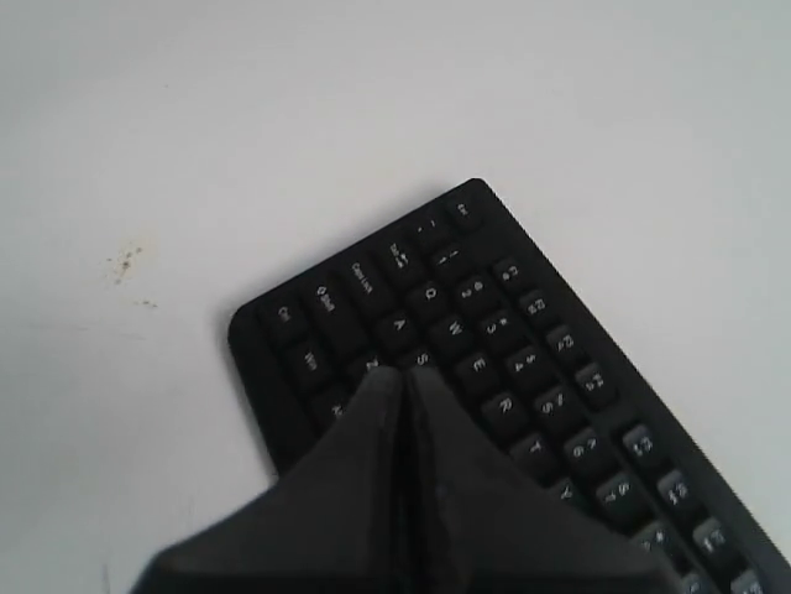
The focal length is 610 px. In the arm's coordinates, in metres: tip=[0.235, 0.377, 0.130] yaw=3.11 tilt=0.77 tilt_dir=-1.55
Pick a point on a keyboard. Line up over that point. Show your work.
Keyboard: pixel (449, 290)
Going straight down, the gripper lands at: (406, 496)
Offset right in the image ≈ 0.018 m
Offset up in the image ≈ 0.085 m
Image right, in the arm's axes = (cos(yaw), sin(yaw)) = (cos(3.11), sin(3.11)) = (-1.000, 0.032)
Image up, in the arm's axes = (-sin(yaw), cos(yaw)) = (-0.032, -1.000)
Move = offset right * image right + offset up * image up = 0.018 * (-1.000, 0.032) + 0.085 * (-0.032, -1.000) = (-0.021, -0.084) m
Target = tip + move = (0.235, 0.377) + (-0.021, -0.084) = (0.214, 0.293) m
Distance to move = sqrt((-0.021)^2 + (-0.084)^2) = 0.087 m
Lined up before moving (within 0.02 m)? 0.087 >= 0.02, so no
